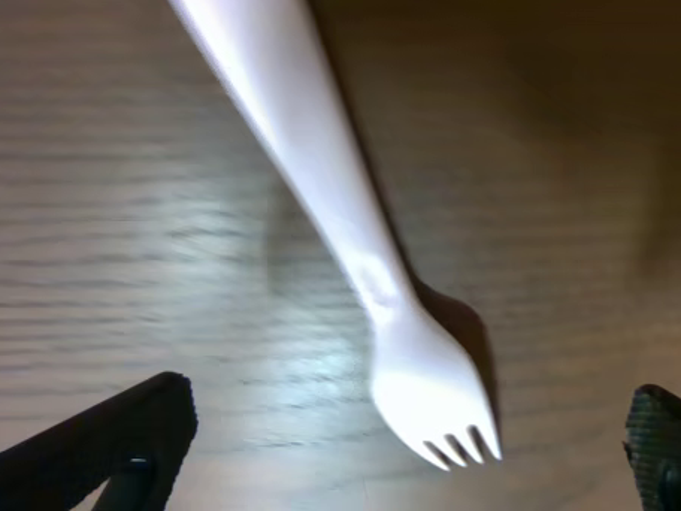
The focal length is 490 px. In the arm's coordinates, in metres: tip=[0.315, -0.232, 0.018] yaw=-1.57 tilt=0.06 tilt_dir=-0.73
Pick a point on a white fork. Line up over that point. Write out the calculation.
White fork: at (242, 9)
Going straight down, the gripper lands at: (402, 344)
Gap right in the image ~ -0.031 m
Gap up in the image ~ 0.074 m
Image right, in the arm's axes = (cos(yaw), sin(yaw)) = (cos(-1.57), sin(-1.57)) = (0.001, -1.000)
Image up, in the arm's axes = (-sin(yaw), cos(yaw)) = (1.000, 0.001)
Move = gap right * image right + gap up * image up = -0.031 * (0.001, -1.000) + 0.074 * (1.000, 0.001) = (0.074, 0.031) m
Goal = tip + move = (0.315, -0.232) + (0.074, 0.031) = (0.389, -0.201) m
Length of the move = sqrt(0.074**2 + 0.031**2) = 0.080 m
Lined up before the move (within 0.02 m)? 0.080 >= 0.02, so no
